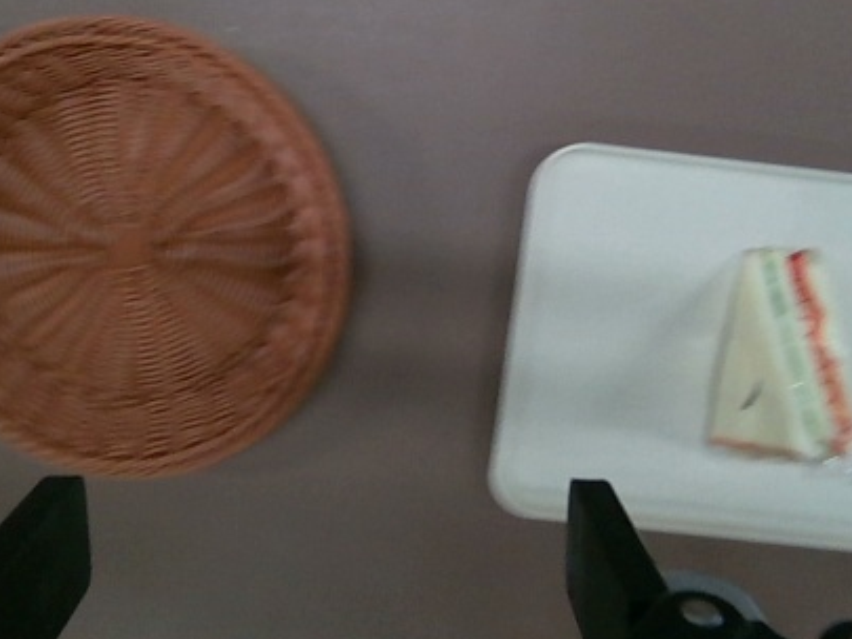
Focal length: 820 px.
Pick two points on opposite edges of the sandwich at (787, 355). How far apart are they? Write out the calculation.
True size ≈ 8.5 cm
Opposite edges: (719, 353), (843, 357)
Size in the image = sqrt((843 - 719)^2 + (357 - 353)^2) = 124 px
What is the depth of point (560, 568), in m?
0.591
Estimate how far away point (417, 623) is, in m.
0.599
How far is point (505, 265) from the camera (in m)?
0.558
